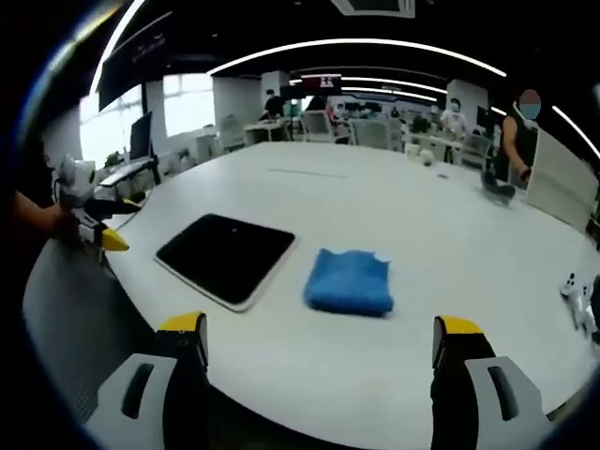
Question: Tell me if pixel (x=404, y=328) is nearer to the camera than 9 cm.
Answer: no

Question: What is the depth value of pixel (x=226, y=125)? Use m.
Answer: about 3.319 m

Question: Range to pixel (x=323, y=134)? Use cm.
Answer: about 214.5 cm

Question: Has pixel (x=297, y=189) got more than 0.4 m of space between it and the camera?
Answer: yes

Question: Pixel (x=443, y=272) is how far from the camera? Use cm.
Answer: about 24.5 cm

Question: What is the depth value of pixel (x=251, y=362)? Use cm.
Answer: about 15.3 cm

